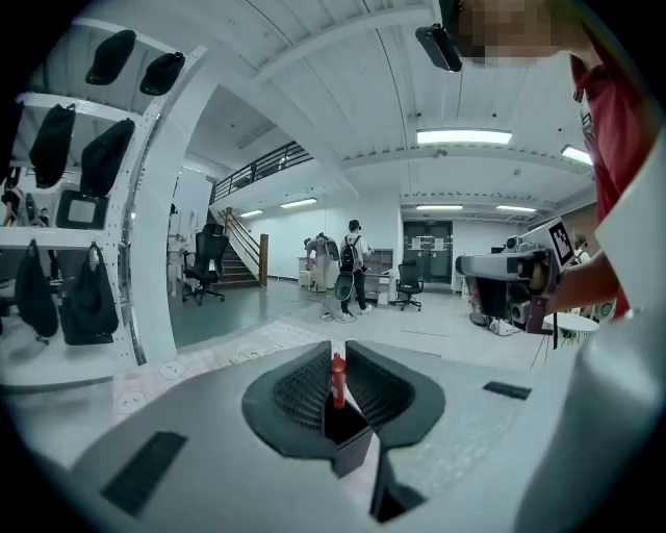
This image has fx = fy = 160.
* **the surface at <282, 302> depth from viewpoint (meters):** 2.5
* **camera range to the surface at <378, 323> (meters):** 2.5
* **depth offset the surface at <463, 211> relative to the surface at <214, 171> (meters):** -1.3
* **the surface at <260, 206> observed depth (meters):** 4.9
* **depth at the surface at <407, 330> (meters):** 2.2
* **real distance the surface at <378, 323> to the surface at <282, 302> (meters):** 1.6
